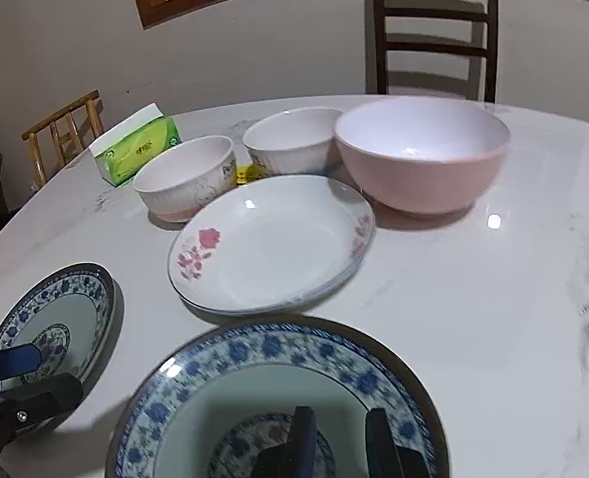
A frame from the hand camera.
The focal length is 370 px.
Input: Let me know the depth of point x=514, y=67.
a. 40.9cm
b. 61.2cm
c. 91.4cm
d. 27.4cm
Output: c.
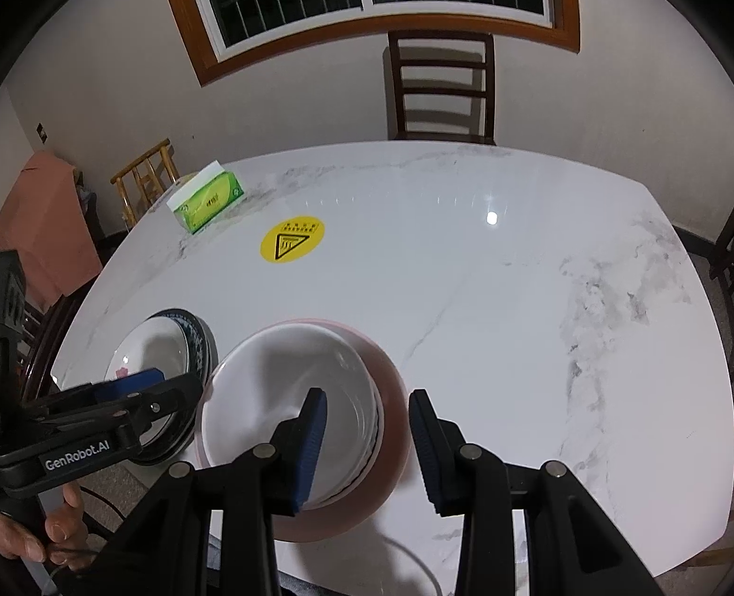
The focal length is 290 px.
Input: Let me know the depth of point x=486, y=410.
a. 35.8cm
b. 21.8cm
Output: b.
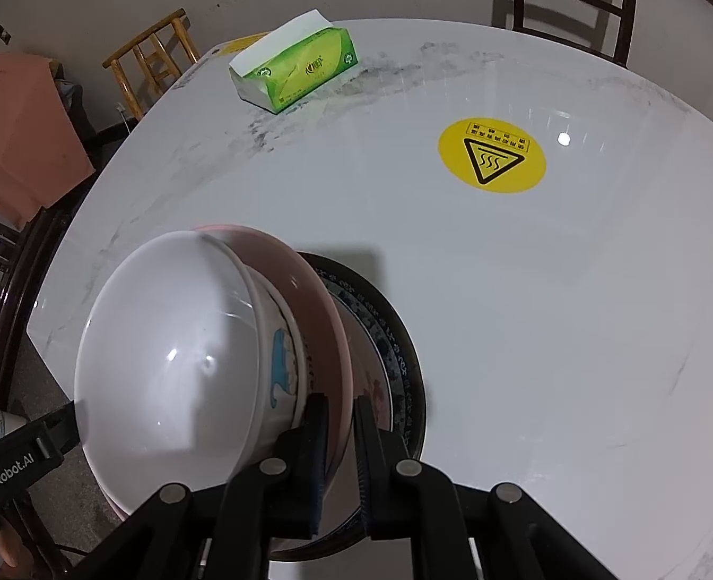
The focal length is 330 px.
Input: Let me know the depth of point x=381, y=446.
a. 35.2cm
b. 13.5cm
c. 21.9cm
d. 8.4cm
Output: d.
